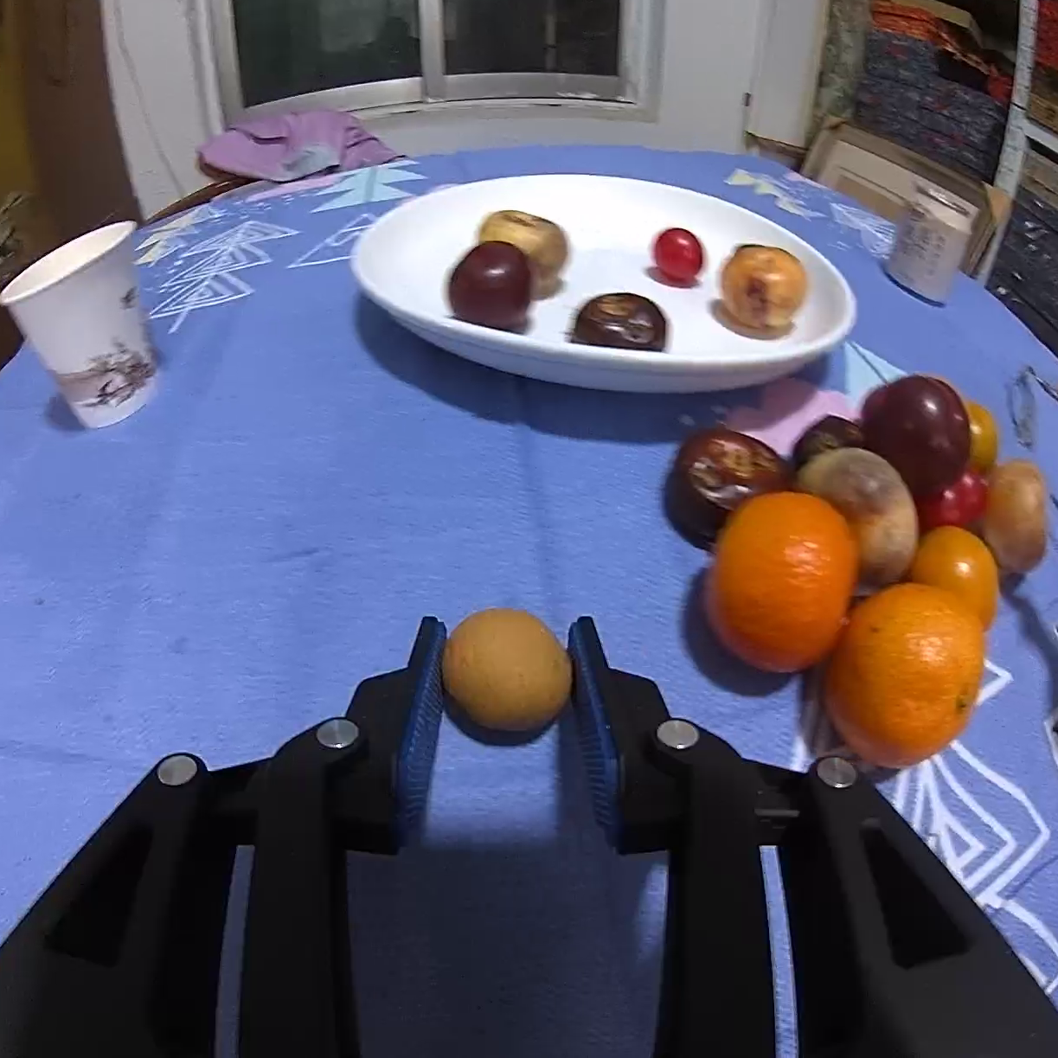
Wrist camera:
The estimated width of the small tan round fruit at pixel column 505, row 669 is 2.8 centimeters.
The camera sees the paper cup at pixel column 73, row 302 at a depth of 15.5 centimeters.
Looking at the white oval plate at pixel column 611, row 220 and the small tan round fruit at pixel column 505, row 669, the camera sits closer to the small tan round fruit.
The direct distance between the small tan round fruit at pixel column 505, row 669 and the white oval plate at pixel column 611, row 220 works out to 32.0 centimeters.
